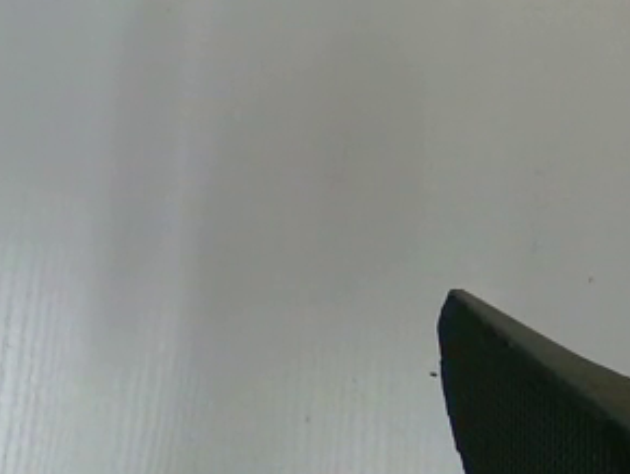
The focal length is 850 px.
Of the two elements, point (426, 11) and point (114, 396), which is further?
point (426, 11)

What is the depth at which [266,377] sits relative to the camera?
0.365m

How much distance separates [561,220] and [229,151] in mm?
151

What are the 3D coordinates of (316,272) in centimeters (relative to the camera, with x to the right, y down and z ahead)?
(-0.1, 1.5, 37.0)

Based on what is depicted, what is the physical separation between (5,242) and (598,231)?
25.9 centimetres

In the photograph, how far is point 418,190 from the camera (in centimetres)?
38.1

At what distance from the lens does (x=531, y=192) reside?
392 mm

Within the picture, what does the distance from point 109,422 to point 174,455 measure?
0.101 feet

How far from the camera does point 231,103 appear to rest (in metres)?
0.363

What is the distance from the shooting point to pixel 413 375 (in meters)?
0.380

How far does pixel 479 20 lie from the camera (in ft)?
1.273

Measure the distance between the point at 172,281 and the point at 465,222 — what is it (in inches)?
5.15

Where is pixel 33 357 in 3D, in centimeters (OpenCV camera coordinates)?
(-11.7, 5.0, 34.3)

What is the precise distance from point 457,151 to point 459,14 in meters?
0.061

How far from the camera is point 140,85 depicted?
35.4 centimetres

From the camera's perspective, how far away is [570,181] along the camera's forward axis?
1.301 ft

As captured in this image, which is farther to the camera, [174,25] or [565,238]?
[565,238]

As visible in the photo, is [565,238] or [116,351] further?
[565,238]

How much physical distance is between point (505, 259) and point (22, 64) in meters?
0.225

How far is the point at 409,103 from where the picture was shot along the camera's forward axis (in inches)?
14.98

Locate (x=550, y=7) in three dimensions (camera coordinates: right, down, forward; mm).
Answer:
(104, -103, 396)
